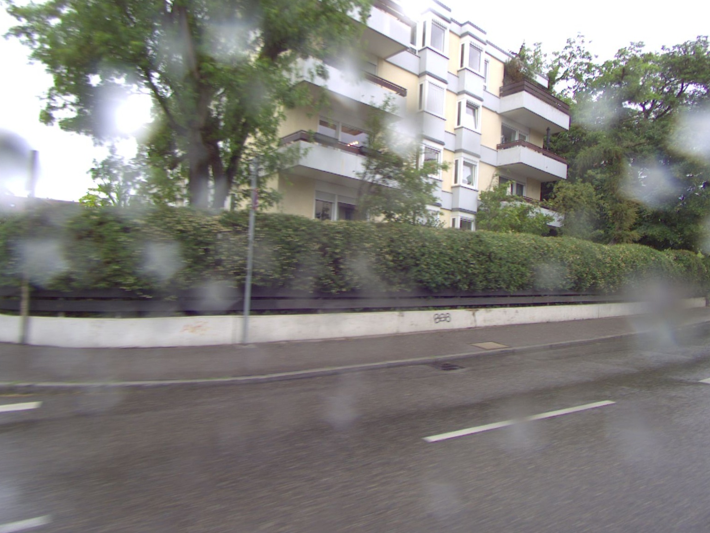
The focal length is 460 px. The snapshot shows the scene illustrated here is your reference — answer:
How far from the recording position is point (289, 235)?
8471mm

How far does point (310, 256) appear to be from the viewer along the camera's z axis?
28.6 ft

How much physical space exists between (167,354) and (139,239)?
74.3 inches

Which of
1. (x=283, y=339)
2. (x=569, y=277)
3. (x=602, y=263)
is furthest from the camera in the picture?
(x=602, y=263)

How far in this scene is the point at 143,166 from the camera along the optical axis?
1017 cm

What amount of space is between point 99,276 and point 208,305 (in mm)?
1786

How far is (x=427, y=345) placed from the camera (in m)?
8.78

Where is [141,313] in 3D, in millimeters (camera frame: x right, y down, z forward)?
(-3614, 760, 7645)

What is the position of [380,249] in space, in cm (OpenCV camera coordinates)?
(52, -35, 959)

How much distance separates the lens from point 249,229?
812 cm

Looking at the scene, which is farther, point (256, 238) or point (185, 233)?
point (256, 238)

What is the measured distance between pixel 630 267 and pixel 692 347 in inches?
269

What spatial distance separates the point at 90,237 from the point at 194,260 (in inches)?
68.1

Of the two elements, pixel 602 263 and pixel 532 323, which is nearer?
pixel 532 323

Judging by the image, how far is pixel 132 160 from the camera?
38.2 feet

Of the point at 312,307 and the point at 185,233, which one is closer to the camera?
the point at 185,233

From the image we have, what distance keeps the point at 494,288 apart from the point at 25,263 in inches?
405

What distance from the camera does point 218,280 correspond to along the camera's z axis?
7862 millimetres

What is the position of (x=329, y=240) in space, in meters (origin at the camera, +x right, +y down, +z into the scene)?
(-0.52, -0.50, 9.13)

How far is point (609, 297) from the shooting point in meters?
17.3

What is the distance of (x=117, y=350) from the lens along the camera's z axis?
24.1ft

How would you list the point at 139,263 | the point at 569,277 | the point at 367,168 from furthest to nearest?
the point at 569,277 > the point at 367,168 > the point at 139,263

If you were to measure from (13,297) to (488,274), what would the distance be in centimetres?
1004
